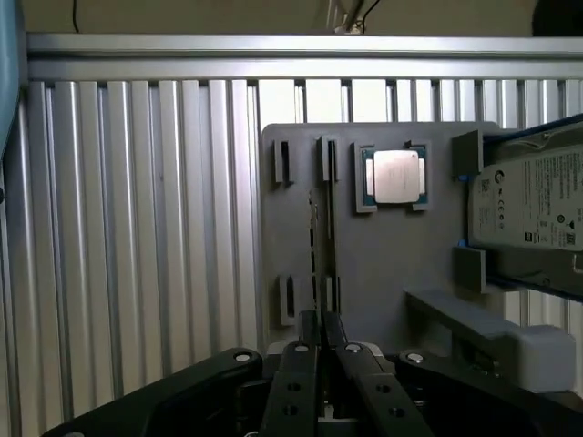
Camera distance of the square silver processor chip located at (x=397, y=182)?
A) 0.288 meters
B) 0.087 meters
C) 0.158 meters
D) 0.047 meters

A)

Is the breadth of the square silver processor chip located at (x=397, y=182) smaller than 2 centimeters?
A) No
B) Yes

A)

